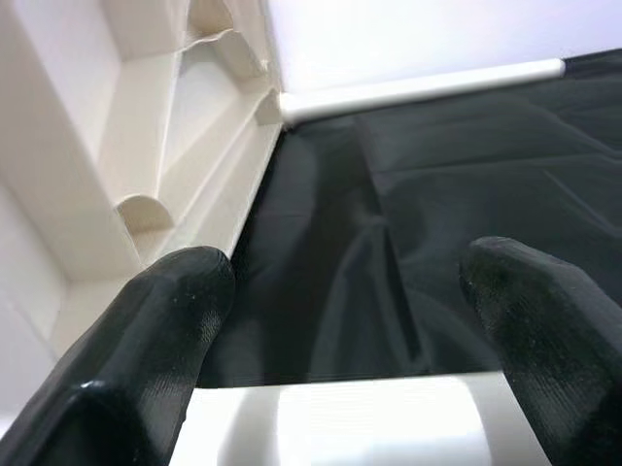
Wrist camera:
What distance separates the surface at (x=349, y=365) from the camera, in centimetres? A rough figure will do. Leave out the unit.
17
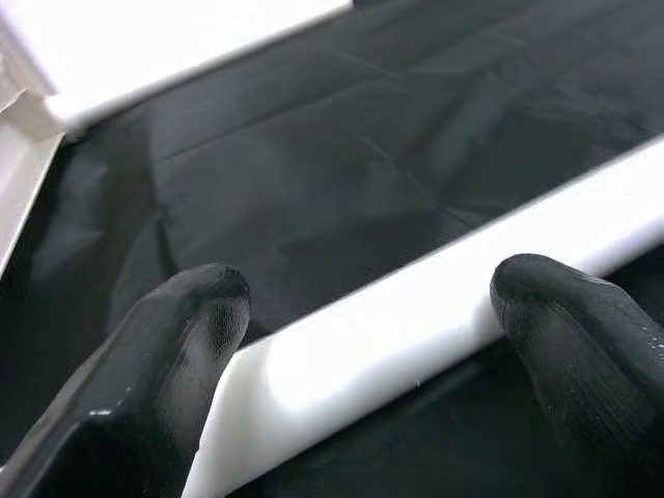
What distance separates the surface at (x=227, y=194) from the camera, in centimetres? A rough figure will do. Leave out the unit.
25
